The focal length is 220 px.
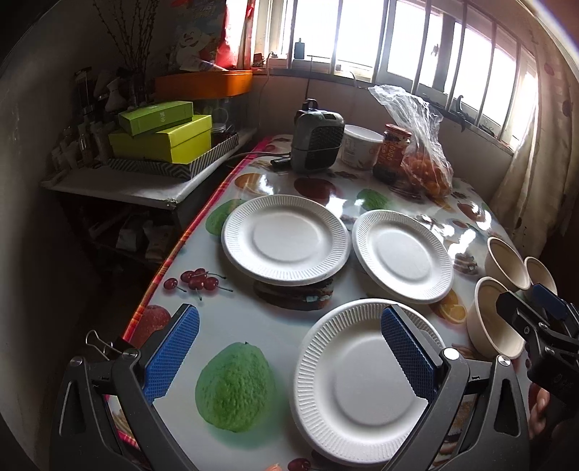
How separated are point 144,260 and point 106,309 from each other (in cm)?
52.8

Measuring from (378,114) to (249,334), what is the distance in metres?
0.723

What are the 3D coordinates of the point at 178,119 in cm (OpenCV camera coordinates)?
(-23.4, -26.6, 38.1)

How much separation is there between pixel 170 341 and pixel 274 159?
479mm

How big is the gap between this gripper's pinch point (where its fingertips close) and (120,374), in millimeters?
99

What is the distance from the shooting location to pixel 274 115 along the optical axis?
665mm

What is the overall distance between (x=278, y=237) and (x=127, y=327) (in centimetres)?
23.1

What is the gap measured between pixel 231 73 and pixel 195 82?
0.340 feet

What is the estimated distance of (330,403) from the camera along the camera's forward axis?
0.159m

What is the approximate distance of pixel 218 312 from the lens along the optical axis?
22.3 centimetres

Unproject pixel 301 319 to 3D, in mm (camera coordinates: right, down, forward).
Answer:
(14, 80, 227)

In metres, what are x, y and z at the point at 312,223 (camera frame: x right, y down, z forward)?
(0.037, -0.032, 0.340)

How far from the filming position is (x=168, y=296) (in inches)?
8.93

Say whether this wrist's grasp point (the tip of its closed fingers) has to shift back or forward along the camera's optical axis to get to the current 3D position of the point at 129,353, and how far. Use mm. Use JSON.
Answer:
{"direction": "back", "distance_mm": 68}

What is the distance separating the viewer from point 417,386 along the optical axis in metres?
0.063

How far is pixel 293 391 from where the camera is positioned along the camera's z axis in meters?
0.156

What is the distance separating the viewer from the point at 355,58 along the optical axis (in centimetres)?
50.6

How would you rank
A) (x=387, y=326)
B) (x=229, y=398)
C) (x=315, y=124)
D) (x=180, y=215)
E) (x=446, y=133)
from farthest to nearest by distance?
(x=446, y=133)
(x=180, y=215)
(x=315, y=124)
(x=229, y=398)
(x=387, y=326)

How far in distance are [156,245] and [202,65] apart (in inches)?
20.60

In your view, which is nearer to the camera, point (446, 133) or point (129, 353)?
point (129, 353)

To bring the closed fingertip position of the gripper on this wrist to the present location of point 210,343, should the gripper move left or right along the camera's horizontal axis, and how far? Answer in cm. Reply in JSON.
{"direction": "left", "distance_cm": 7.8}

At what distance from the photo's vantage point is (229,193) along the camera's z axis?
37.9 centimetres

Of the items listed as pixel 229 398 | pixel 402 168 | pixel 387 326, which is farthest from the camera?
pixel 402 168

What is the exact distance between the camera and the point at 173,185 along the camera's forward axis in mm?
401

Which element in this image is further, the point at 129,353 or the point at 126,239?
the point at 126,239

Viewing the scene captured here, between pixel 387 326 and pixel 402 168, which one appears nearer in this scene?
pixel 387 326

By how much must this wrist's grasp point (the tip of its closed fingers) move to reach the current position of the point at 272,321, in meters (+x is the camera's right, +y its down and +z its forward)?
(-0.016, 0.047, 0.093)
